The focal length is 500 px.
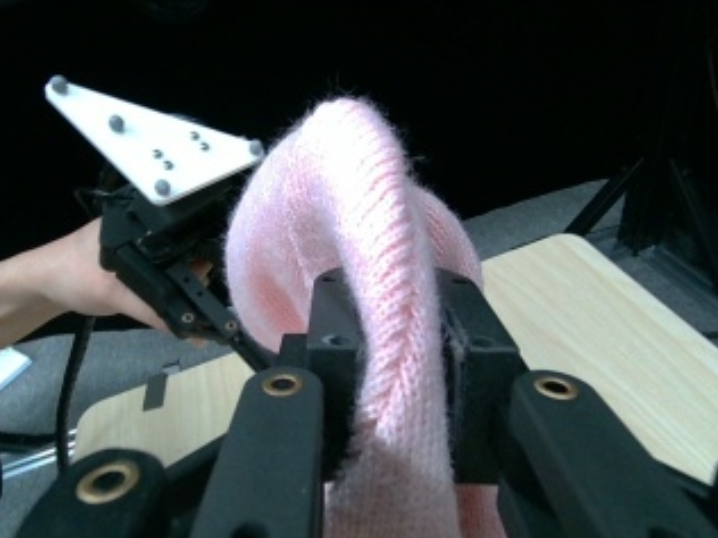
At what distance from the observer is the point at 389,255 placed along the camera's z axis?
8.5cm

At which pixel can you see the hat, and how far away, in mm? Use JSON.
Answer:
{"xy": [360, 212], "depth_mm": 88}

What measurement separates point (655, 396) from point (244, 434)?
1.474 ft

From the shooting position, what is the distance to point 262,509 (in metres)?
0.050

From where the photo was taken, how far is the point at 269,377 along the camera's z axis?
74 mm

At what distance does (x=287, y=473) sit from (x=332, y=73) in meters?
0.989

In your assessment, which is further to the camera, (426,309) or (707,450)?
(707,450)

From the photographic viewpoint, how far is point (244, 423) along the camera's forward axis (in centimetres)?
6.3

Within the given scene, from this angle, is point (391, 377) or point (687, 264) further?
point (687, 264)

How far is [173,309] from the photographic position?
251mm

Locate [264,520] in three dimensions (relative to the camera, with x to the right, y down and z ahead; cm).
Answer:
(-0.9, 2.5, 4.8)

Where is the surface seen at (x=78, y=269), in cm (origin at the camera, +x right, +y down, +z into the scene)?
(-16.4, 0.0, 28.2)

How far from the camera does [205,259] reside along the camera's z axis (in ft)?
0.918

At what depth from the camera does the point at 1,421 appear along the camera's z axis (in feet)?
4.566

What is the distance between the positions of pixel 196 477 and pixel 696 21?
1.339 m

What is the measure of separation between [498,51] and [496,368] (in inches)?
43.40

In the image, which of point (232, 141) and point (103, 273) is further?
point (103, 273)

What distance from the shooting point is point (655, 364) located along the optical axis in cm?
43.9
